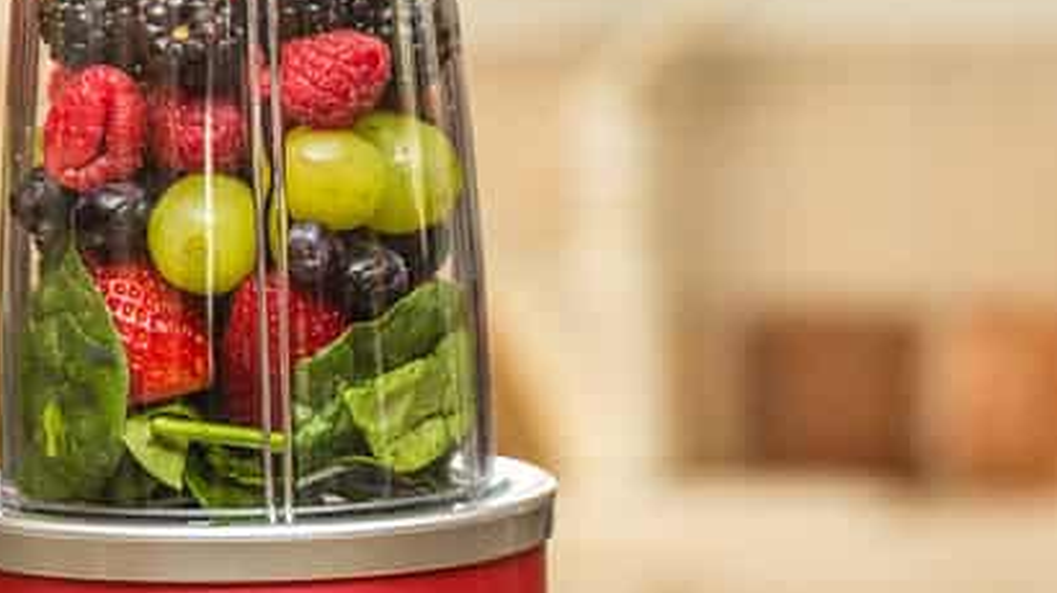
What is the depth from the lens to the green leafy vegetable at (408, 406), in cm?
179.1
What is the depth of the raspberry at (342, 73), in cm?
177.4
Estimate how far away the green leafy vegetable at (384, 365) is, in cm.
178.1
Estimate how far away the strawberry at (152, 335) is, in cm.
177.2
